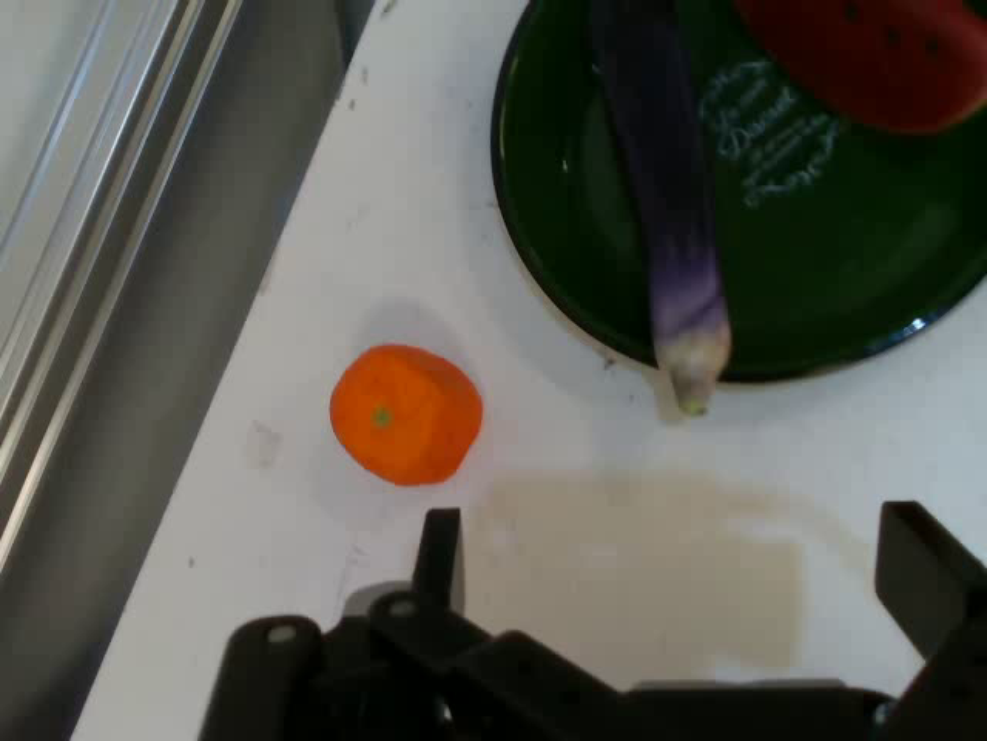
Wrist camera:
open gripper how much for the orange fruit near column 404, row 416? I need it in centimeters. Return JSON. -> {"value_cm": 6.6}
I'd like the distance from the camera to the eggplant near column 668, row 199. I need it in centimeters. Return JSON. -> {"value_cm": 39.7}
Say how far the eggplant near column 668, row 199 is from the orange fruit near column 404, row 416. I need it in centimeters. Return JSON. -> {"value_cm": 14.5}
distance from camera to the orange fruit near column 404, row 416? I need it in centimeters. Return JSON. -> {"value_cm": 39.5}
